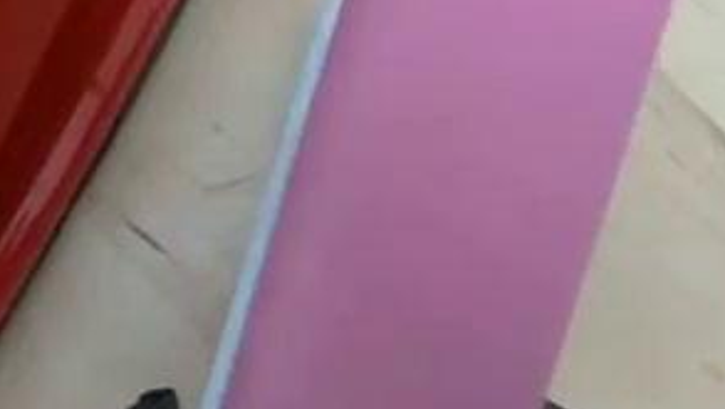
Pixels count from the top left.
**The spot at pixel column 701, row 224 nearer to the lens than the pink stapler seen at column 476, row 206? Return a boolean.**
False

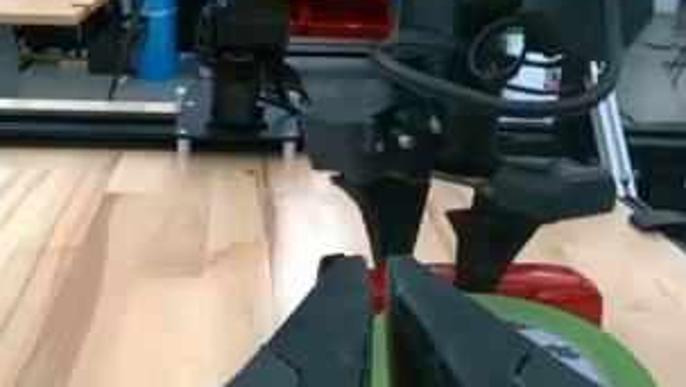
**The spot at pixel column 539, row 295 nearer to the lens than the spot at pixel column 28, row 270? Return a boolean.**
True

